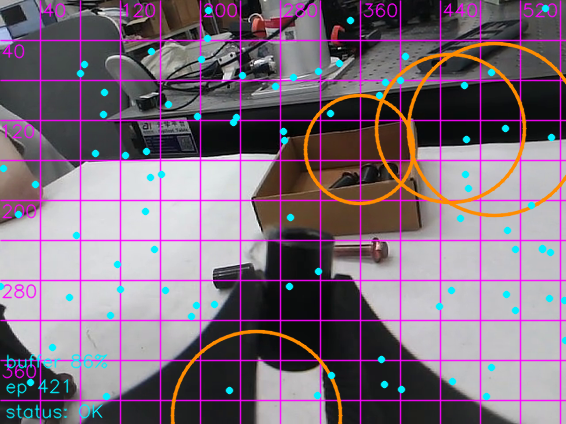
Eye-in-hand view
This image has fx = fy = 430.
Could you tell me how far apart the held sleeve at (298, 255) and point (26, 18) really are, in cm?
363.1 centimetres
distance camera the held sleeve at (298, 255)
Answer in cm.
10.6 centimetres
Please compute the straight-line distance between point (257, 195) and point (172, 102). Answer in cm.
45.7 centimetres
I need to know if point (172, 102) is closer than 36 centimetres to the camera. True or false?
false
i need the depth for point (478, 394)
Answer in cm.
22.9 centimetres
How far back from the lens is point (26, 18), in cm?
299.0 centimetres
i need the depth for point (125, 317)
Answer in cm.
36.0 centimetres
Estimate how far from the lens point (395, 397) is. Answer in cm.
6.6 centimetres
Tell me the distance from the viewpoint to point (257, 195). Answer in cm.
40.1 centimetres
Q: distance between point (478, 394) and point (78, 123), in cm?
117.6 centimetres
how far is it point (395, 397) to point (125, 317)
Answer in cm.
34.0 centimetres
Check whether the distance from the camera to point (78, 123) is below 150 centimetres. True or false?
true
